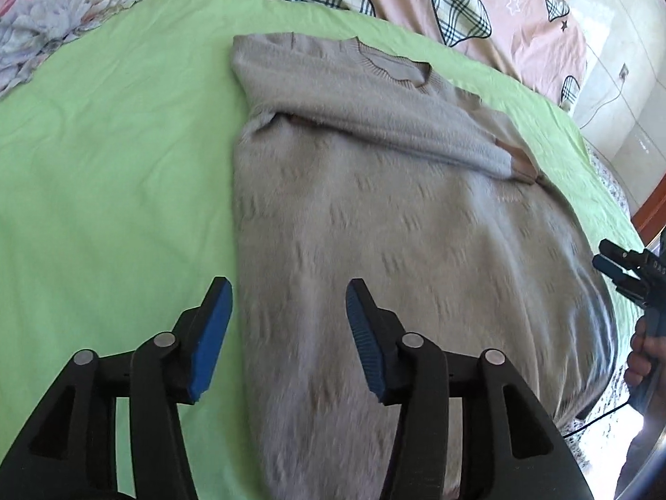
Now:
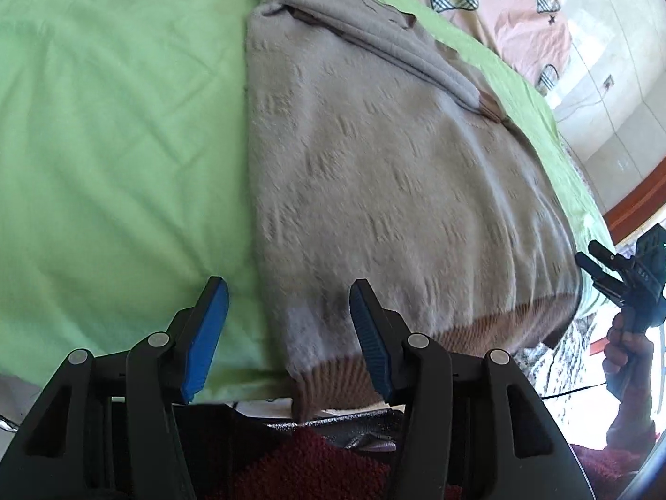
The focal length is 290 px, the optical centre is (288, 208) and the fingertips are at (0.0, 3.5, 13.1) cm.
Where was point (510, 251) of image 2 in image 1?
[537, 372]
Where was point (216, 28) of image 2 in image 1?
[197, 176]
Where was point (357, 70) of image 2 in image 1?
[373, 196]
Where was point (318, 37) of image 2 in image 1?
[322, 160]
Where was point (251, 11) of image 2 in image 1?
[238, 132]
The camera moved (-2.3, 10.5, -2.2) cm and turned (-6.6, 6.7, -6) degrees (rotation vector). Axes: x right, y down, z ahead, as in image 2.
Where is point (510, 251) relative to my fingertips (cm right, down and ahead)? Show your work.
In image 1: (537, 372)
Lens distortion: too large to triangulate
Depth by eye ≈ 19.0 cm
Right of the camera ≈ 18.7 cm
Down from the camera ≈ 3.6 cm
From the fingertips = (right, down, depth) − fingertips = (18.7, 3.6, 19.0) − (0.0, 3.5, 13.1) = (18.7, 0.1, 5.9) cm
Would closing now pinch that exact spot? no
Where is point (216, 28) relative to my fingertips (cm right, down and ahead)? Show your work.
In image 1: (197, 176)
Lens distortion: too large to triangulate
Depth by eye ≈ 21.5 cm
Right of the camera ≈ -6.4 cm
Down from the camera ≈ -15.9 cm
From the fingertips = (right, down, depth) − fingertips = (-6.4, -15.9, 21.5) − (0.0, 3.5, 13.1) = (-6.4, -19.4, 8.4) cm
Would closing now pinch that exact spot? no
